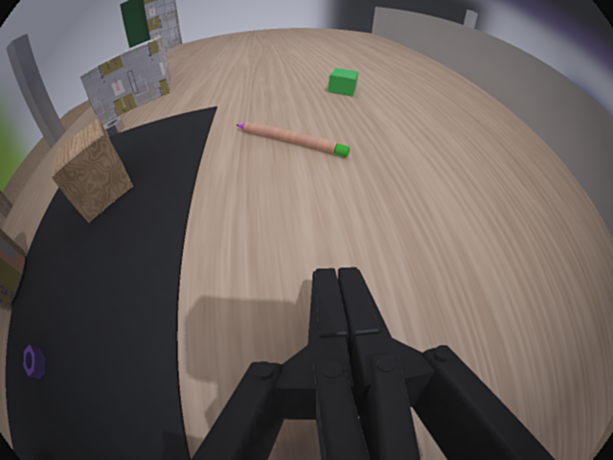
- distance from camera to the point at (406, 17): 584 millimeters.
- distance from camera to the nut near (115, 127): 195 millimeters.
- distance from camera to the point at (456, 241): 123 millimeters.
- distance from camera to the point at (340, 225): 127 millimeters.
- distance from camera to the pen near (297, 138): 165 millimeters.
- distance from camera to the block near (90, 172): 103 millimeters.
